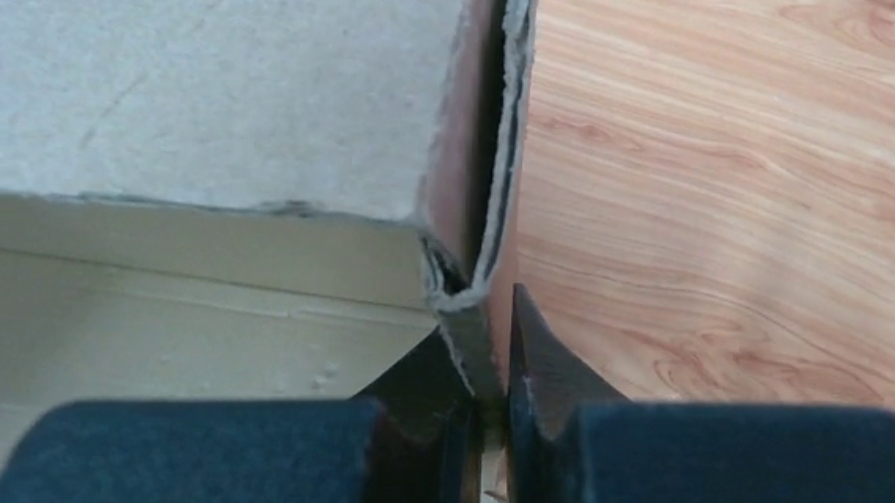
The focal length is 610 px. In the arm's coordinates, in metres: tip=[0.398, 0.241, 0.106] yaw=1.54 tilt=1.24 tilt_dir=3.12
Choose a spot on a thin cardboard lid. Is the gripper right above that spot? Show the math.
Thin cardboard lid: pixel (232, 14)
Where the gripper would land: (472, 295)
Offset right in the picture: about -0.021 m
Offset up in the picture: about 0.009 m
Picture right, in the arm's axes = (cos(yaw), sin(yaw)) = (cos(1.54), sin(1.54)) = (0.031, 1.000)
Picture up, in the arm's axes = (-sin(yaw), cos(yaw)) = (-1.000, 0.031)
Move = offset right * picture right + offset up * picture up = -0.021 * (0.031, 1.000) + 0.009 * (-1.000, 0.031) = (-0.010, -0.021) m
New position = tip + move = (0.398, 0.241) + (-0.010, -0.021) = (0.388, 0.220) m
Distance to move = sqrt((-0.010)^2 + (-0.021)^2) = 0.023 m
Lined up (within 0.02 m)? 0.023 >= 0.02, so no
